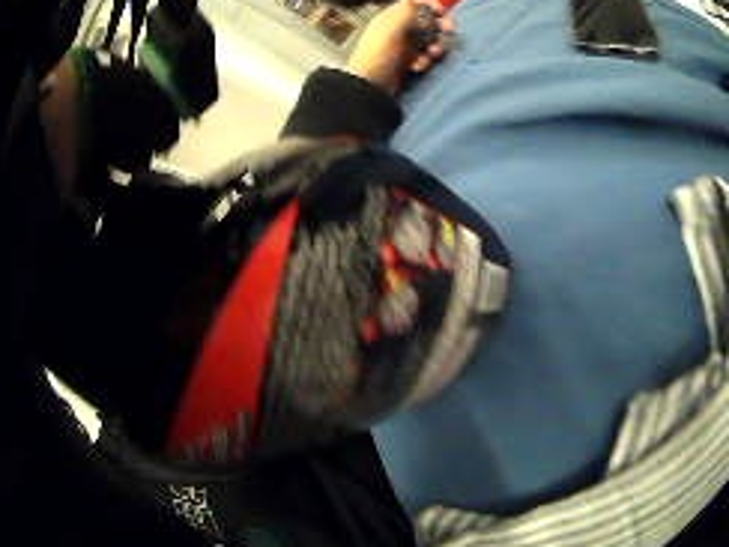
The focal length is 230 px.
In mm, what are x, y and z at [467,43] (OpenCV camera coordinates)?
(99, -236, 146)

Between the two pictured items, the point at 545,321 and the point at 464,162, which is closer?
the point at 545,321

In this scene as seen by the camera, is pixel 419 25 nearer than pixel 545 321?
No

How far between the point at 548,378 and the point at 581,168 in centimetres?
11.0

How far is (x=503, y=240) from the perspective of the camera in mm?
111

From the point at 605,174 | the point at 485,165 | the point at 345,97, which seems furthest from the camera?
the point at 345,97

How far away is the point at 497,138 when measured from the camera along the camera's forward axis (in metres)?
0.116

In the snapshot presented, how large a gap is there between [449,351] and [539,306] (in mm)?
56

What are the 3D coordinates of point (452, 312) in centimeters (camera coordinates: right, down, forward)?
(2.9, 1.4, 7.5)

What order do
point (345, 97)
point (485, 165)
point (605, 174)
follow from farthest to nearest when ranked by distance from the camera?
point (345, 97) > point (485, 165) > point (605, 174)

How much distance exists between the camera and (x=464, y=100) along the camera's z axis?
13.3cm

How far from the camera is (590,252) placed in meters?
0.076

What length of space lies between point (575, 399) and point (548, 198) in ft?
0.339

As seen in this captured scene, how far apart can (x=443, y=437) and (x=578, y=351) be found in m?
0.091

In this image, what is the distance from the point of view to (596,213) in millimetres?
73

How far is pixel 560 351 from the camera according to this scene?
8.3cm

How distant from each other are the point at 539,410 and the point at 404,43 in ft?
1.016

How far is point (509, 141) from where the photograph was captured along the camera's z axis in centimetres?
11.1

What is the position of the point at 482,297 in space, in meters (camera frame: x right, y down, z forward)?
(0.045, 0.011, 0.083)

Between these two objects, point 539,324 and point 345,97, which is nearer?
point 539,324

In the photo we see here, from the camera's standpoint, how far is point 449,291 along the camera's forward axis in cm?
7.3

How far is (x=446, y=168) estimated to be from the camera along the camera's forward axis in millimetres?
147

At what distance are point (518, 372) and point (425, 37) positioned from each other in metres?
0.299
